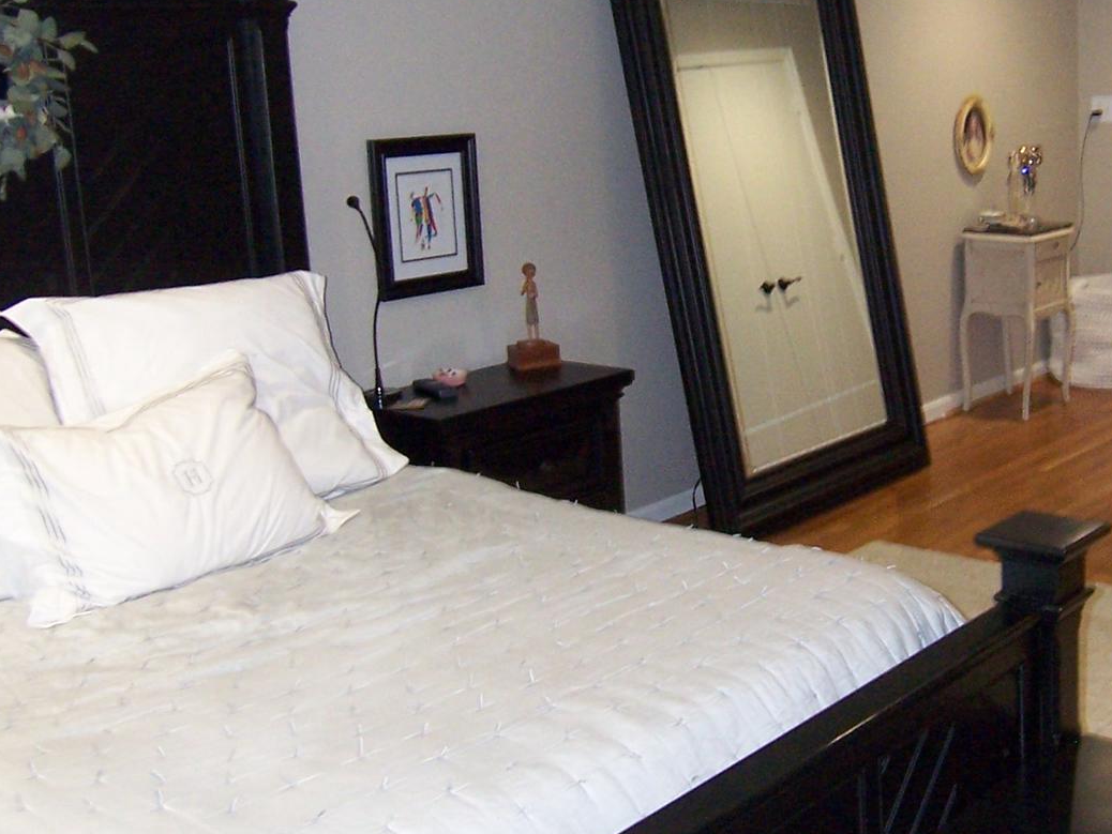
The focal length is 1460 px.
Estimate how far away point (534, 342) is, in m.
4.457
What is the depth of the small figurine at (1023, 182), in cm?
642.9
